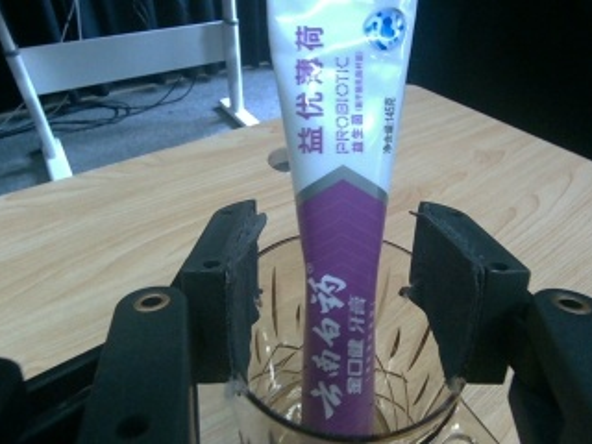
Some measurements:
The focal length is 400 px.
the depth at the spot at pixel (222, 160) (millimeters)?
384 millimeters.
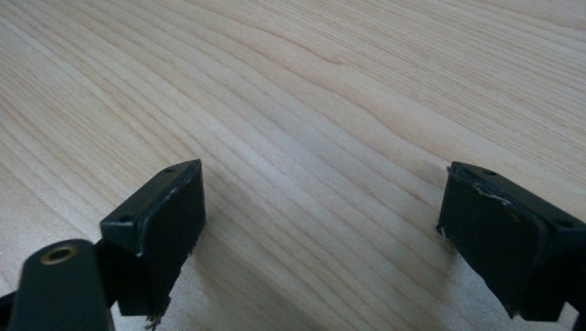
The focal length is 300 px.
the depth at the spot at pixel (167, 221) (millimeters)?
71 millimeters.
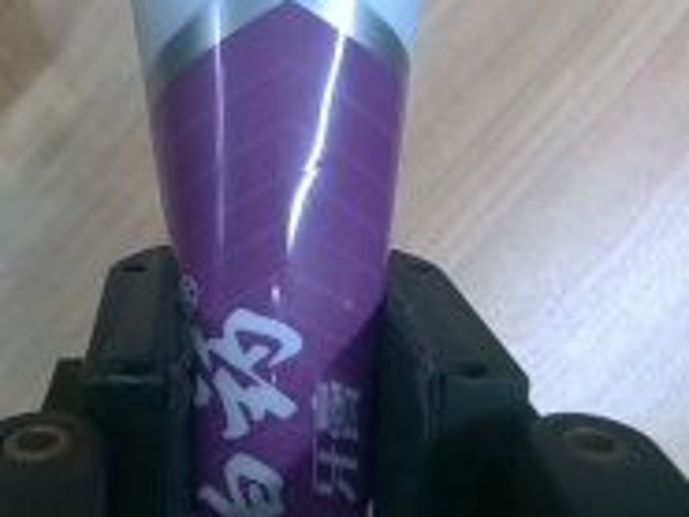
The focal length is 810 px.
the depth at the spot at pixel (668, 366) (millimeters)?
193 millimeters.
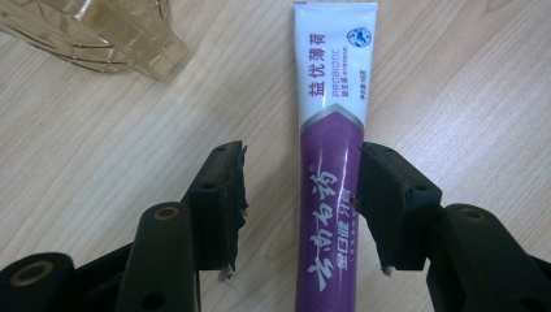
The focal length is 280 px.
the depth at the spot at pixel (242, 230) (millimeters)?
159 millimeters.
